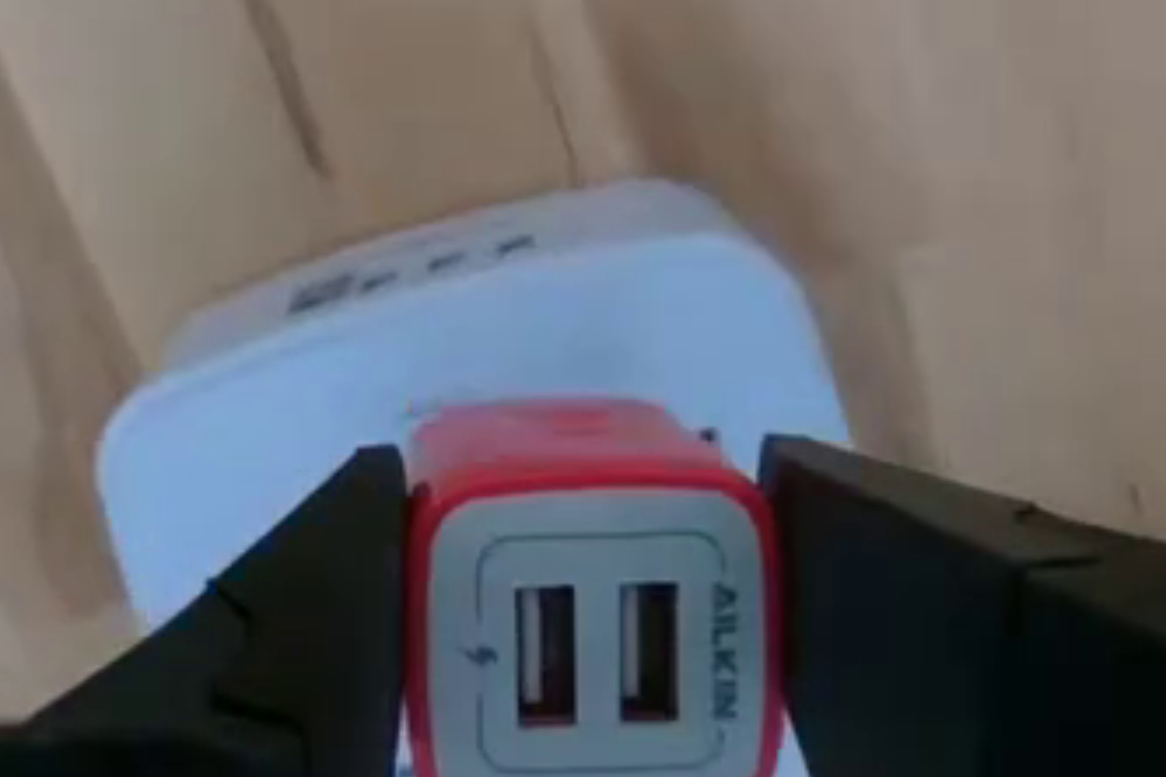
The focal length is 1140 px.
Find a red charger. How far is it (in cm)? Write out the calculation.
Pixel: (590, 656)
Opposite edges: (411, 619), (775, 619)
Apparent size = 775 - 411 = 364 px
True size ≈ 2.8 cm
Depth = focal length · true size / apparent size = 1140 · 2.8 / 364 = 8.8 cm
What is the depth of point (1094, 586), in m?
0.06
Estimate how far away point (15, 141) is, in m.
0.16
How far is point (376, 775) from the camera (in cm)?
8.0
